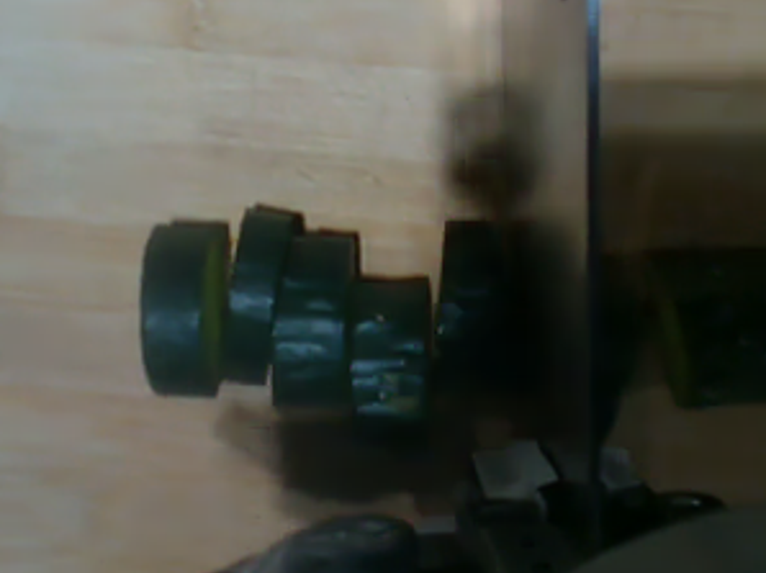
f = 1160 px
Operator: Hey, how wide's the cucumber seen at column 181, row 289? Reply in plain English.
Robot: Just about 17 millimetres.
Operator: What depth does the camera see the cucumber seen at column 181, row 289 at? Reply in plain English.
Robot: 227 millimetres, roughly.
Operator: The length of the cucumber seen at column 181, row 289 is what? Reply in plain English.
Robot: That's around 35 millimetres.
